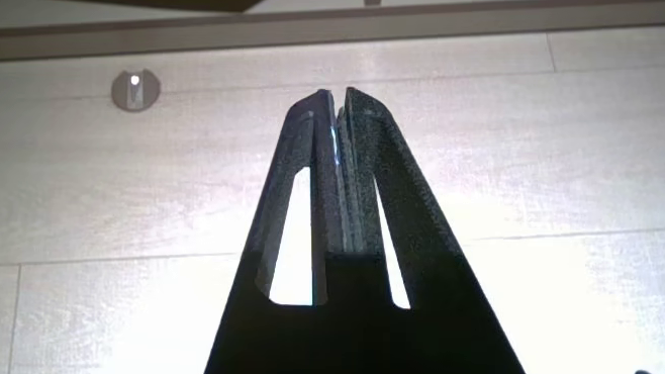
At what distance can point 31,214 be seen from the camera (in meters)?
0.712

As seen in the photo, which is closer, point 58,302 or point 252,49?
point 58,302

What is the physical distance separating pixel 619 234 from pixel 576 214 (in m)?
0.047

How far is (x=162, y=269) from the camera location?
0.701 metres

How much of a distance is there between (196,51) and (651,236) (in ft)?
1.810

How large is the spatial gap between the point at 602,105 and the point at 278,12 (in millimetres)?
392

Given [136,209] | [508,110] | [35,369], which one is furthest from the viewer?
[508,110]

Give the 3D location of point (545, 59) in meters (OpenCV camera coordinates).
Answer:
(0.253, -0.155, 0.802)

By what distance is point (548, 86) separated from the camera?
2.596 feet

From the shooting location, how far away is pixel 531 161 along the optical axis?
0.761 meters

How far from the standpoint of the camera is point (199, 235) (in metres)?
0.714

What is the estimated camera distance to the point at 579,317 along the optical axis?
0.707m

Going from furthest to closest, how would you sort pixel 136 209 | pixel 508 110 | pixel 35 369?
pixel 508 110 > pixel 136 209 > pixel 35 369

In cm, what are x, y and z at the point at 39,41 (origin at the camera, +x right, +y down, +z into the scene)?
(-34.3, -17.0, 73.4)

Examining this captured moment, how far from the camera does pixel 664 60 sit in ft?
2.654

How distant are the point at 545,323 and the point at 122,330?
435 mm

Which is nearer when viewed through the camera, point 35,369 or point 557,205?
point 35,369

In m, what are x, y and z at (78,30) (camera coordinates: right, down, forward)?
(-0.291, -0.179, 0.720)

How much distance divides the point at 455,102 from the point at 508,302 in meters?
0.233

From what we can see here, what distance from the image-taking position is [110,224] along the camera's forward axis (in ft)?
2.340

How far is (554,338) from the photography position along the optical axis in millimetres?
700

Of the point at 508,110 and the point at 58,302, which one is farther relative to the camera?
the point at 508,110

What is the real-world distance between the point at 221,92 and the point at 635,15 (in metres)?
0.497
